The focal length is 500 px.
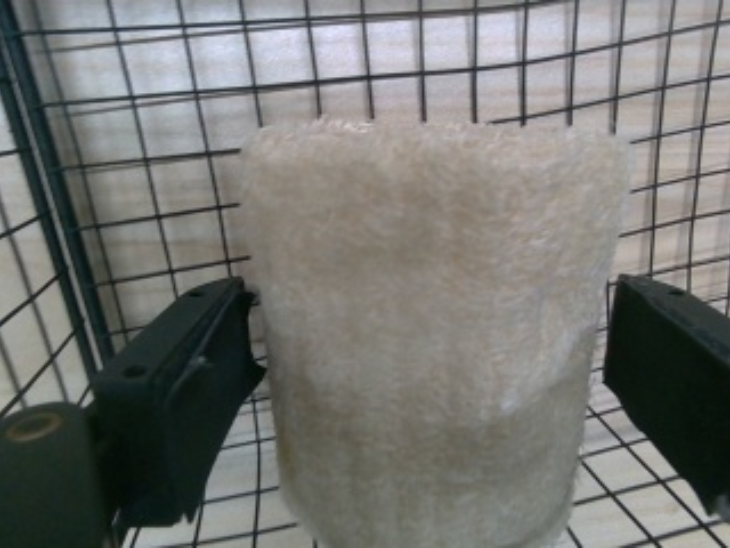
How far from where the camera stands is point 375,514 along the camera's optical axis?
0.079 m

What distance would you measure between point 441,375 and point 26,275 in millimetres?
97

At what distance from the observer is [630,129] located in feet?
0.420

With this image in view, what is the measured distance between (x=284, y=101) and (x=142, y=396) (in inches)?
2.98

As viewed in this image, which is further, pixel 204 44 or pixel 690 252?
pixel 690 252

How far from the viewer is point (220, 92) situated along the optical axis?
0.111 metres

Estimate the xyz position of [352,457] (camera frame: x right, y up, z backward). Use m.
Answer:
(-0.002, -0.026, -0.070)

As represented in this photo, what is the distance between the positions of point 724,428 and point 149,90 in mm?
122

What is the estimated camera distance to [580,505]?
0.168 meters

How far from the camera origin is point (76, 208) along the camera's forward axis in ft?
0.375

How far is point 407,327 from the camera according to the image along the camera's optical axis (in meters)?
0.069

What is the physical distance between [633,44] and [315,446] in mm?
121

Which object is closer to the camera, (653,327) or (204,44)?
(653,327)

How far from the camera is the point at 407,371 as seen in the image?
0.216 feet

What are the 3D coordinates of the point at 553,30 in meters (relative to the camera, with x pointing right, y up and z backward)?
(0.045, 0.059, -0.117)

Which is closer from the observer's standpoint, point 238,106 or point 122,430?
point 122,430

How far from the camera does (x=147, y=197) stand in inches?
4.57

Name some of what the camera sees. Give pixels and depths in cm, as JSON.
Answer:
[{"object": "basket", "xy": [37, 172], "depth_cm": 10.9}]
